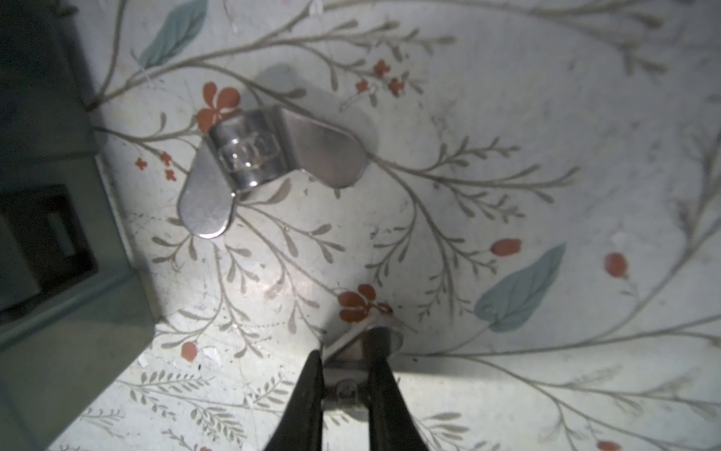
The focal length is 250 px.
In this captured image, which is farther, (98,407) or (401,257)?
(98,407)

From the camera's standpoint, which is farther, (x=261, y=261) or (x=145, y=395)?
(x=145, y=395)

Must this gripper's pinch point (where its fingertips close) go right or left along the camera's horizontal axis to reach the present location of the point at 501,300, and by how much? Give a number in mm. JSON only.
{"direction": "right", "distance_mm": 51}

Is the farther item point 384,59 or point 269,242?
point 269,242

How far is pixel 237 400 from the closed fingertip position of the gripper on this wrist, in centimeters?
5.9

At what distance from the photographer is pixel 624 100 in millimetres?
62

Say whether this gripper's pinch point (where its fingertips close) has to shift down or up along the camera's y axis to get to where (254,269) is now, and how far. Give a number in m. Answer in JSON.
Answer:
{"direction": "up", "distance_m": 0.034}

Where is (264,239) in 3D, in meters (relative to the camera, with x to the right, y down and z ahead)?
(-0.029, 0.006, 0.087)

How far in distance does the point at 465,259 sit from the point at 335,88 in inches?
2.43

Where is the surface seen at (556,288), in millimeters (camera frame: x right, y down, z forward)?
(65, 20, 78)

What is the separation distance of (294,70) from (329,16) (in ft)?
0.05

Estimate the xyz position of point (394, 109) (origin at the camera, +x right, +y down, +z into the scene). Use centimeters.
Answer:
(1.3, -2.9, 7.0)

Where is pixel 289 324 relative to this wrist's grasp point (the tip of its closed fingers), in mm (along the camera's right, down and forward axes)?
(-21, -13, 3)

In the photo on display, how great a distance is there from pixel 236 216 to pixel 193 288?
3.6cm

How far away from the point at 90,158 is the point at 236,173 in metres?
0.06

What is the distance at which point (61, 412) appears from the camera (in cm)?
6.9

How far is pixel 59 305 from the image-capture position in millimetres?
69

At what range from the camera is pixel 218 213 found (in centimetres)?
7.2

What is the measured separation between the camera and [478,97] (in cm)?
6.6

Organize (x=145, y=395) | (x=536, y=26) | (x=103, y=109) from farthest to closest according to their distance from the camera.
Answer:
(x=145, y=395), (x=103, y=109), (x=536, y=26)

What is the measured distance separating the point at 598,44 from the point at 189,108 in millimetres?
109

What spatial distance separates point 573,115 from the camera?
0.211ft

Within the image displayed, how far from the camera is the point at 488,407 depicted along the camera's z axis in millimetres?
95

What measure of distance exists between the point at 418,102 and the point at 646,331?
9.7 cm

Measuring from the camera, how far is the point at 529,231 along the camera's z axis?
0.244 feet

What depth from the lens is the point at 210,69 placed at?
0.07 metres

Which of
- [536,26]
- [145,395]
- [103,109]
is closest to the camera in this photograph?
[536,26]
